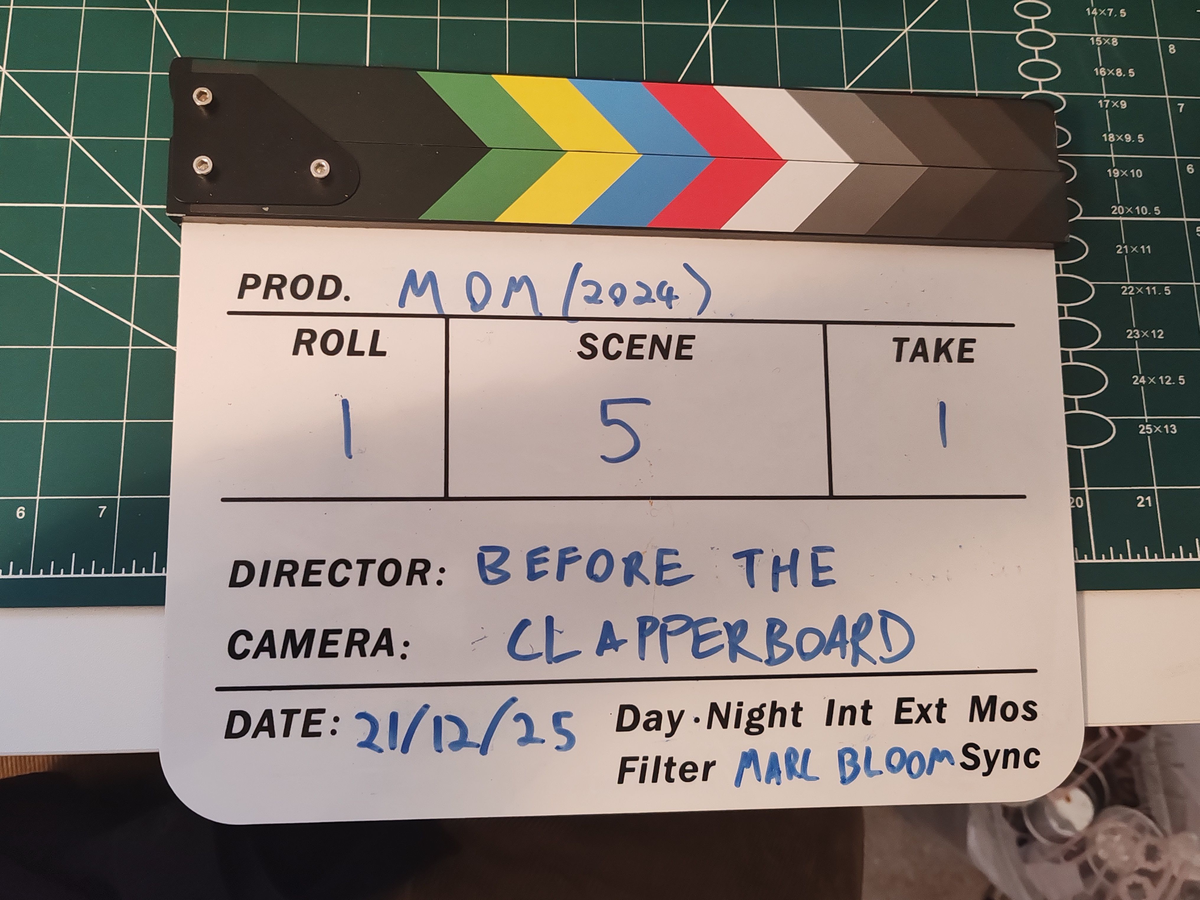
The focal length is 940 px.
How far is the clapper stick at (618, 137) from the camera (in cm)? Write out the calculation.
Endpoints: (171, 137), (1059, 165)
Real size: about 30.8 cm
Apparent size = sqrt((1059 - 171)^2 + (165 - 137)^2) = 888 px
Depth = focal length * real size / apparent size = 940 * 30.8 / 888 = 32.6 cm
